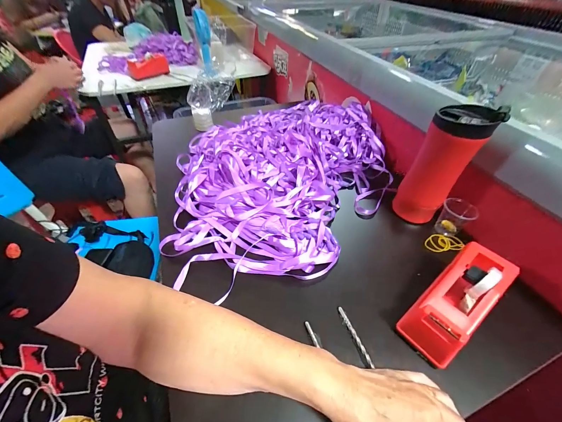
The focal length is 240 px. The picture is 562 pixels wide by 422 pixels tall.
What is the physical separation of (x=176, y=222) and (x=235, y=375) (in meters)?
0.28

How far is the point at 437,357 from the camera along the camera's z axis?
271 mm

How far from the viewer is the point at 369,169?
55.2 centimetres

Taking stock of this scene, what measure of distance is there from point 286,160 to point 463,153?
29.1 centimetres

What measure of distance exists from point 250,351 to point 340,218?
1.067 ft

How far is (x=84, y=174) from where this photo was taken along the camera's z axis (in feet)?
3.32

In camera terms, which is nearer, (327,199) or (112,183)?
(327,199)

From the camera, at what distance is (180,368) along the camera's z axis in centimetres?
23.7

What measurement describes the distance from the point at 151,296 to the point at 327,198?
304 mm

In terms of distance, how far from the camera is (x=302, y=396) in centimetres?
22.3

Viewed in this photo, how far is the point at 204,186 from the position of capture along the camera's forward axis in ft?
1.49

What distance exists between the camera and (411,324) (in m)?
0.28

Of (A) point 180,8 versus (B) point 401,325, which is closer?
(B) point 401,325

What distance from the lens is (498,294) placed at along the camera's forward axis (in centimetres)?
27.8

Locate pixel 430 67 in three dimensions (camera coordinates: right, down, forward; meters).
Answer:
(0.718, -0.687, 1.168)

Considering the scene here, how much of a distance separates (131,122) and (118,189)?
43.6 centimetres

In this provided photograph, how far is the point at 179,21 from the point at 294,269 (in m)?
1.99

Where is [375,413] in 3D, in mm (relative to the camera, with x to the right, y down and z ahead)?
(80, 172, 207)

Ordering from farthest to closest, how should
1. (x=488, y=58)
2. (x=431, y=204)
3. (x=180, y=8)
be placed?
(x=180, y=8) → (x=488, y=58) → (x=431, y=204)

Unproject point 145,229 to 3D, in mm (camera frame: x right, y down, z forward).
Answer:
(-478, 65, 860)

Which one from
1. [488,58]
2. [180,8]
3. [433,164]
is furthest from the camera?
[180,8]

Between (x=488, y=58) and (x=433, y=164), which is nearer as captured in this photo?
(x=433, y=164)

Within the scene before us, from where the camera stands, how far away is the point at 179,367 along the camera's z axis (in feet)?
0.78
